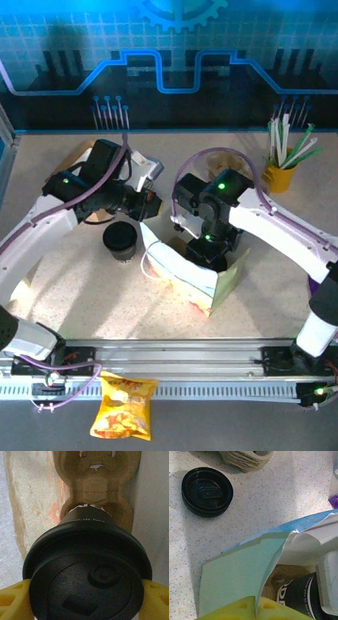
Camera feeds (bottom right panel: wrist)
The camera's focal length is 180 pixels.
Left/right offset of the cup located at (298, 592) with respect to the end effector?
57 millimeters right.

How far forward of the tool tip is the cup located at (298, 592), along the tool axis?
Roughly 111 millimeters.

